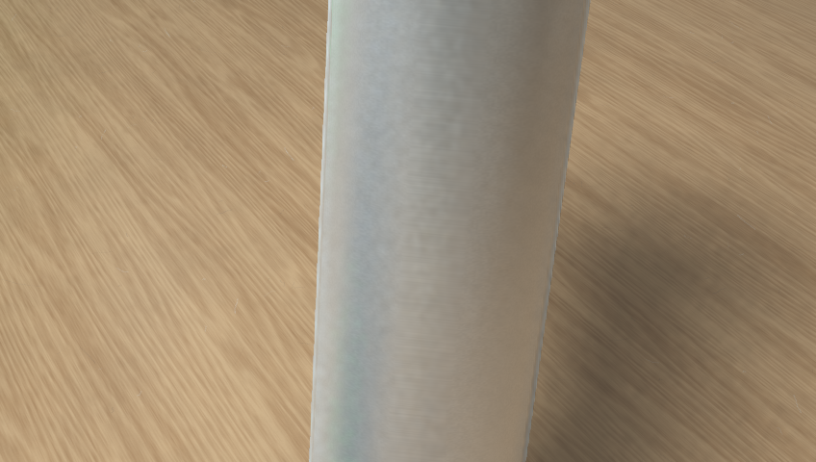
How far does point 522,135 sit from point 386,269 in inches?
2.01

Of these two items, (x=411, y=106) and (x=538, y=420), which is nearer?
(x=411, y=106)

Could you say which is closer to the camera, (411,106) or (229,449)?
(411,106)

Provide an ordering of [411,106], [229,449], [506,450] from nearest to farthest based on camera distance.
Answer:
[411,106] < [506,450] < [229,449]

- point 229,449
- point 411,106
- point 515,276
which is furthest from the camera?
point 229,449

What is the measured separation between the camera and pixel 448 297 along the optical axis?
29.0 cm

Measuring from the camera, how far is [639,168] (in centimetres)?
86.1

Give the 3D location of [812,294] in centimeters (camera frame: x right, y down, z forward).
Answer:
(27.5, 4.3, 73.8)

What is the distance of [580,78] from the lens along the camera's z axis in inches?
38.73

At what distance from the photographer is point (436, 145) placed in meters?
0.273

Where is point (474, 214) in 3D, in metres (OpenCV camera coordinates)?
(0.017, -0.004, 0.281)

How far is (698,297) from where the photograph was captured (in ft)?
2.397

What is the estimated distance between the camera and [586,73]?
99.2 cm

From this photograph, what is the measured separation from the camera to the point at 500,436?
31.8cm

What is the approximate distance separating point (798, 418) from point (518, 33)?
45.8cm

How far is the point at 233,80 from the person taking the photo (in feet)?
3.145

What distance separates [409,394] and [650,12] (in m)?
0.882

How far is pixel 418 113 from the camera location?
0.270 meters

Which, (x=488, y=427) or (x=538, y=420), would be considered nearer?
(x=488, y=427)

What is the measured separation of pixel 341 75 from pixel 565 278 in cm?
48.2

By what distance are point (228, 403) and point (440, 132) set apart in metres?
0.401

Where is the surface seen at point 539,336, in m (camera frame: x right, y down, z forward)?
(0.039, 0.031, 0.320)

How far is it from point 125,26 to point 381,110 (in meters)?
0.826
